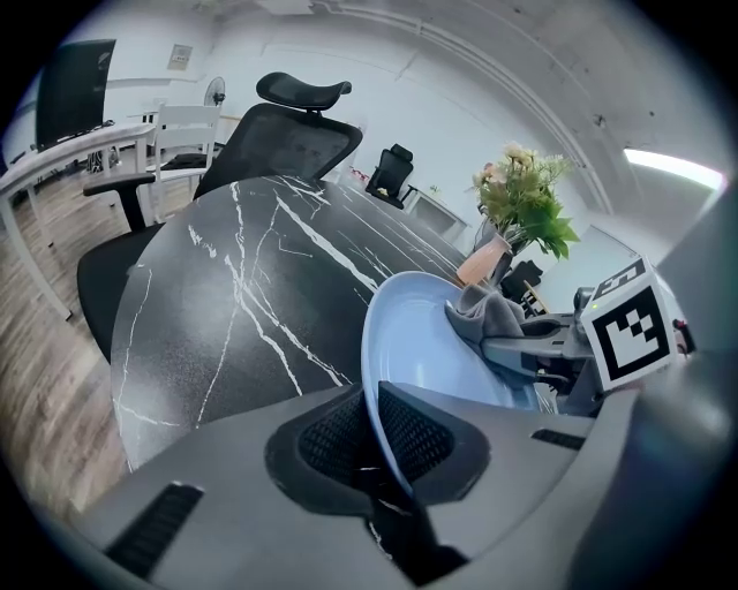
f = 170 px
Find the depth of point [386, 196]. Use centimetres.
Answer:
221.9
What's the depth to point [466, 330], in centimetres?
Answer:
19.0
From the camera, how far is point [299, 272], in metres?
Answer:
0.157
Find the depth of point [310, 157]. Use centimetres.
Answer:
45.6
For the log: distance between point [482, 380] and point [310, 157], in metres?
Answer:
0.693
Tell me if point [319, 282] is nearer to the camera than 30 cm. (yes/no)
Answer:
yes
